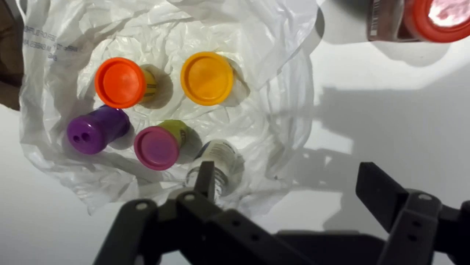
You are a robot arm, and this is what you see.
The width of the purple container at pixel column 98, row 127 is 4.3 cm.
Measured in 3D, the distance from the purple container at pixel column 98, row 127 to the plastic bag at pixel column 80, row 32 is 10.0 cm.
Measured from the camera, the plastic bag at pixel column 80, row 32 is 28.1 cm away.
